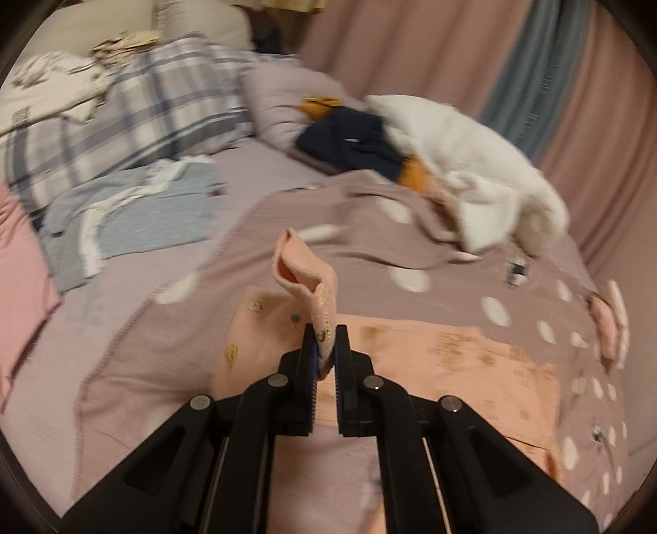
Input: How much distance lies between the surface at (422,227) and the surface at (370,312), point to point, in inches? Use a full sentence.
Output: Between the surface at (422,227) and the surface at (370,312), the distance is 9.2 inches.
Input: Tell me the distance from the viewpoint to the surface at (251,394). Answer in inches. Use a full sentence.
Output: The surface at (251,394) has a depth from the camera of 2.7 inches.
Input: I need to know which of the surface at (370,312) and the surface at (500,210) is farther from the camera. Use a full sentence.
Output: Comparing the surface at (500,210) and the surface at (370,312), the more distant object is the surface at (500,210).
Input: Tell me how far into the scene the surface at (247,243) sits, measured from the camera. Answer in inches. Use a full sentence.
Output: From the viewpoint of this photo, the surface at (247,243) is 12.2 inches away.
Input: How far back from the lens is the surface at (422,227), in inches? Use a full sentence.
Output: From the viewpoint of this photo, the surface at (422,227) is 17.7 inches away.
